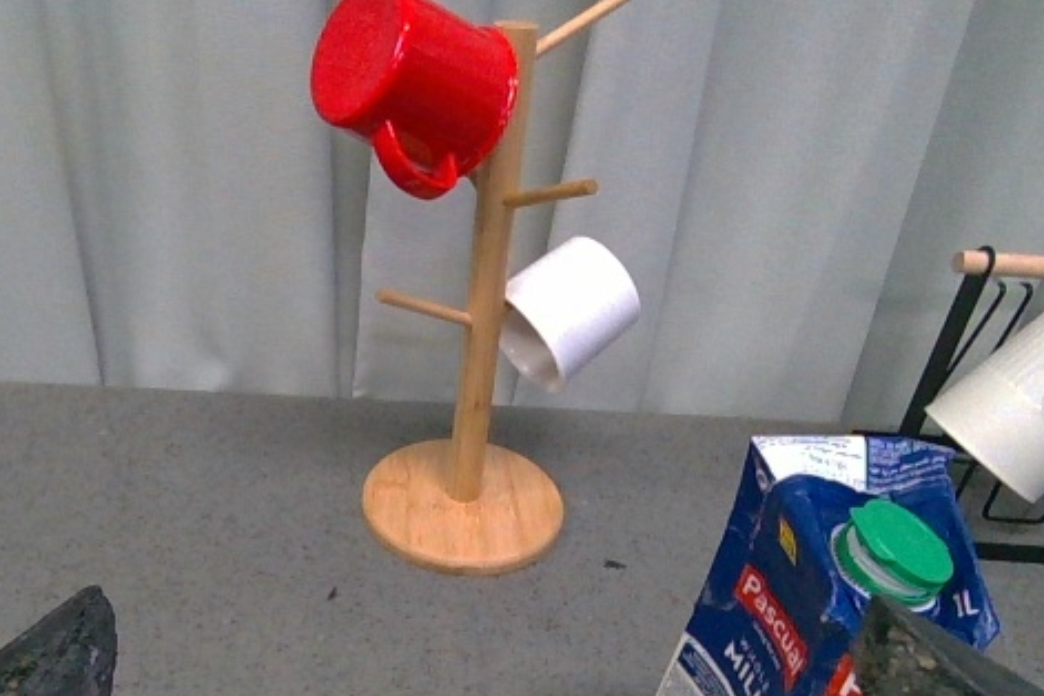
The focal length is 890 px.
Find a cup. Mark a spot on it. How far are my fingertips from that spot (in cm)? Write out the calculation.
Where the fingertips would meet: pixel (485, 619), depth ≈ 10.2 cm
Cup: pixel (570, 302), depth ≈ 49.3 cm
Forward = object depth − fingertip depth = 49.3 − 10.2 = 39.1 cm
Right of the fingertips ≈ 8.7 cm
Down from the fingertips ≈ -10.6 cm
Straight-line distance = √(forward² + right² + down²) = √(39.1² + 8.7² + (-10.6)²) = 41.4 cm
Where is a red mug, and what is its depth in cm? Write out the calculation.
Position in the image: (420, 80)
Opposite edges: (316, 43), (499, 134)
Size in pixels = √((499 − 316)² + (134 − 43)²) = 204 px
Physical size ≈ 9.2 cm
Distance from the camera = focal length × physical size / size in pixels = 890 × 9.2 / 204 = 40.1 cm
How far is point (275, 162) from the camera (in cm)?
58.7
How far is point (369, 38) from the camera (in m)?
0.375
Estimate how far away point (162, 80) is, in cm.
56.6
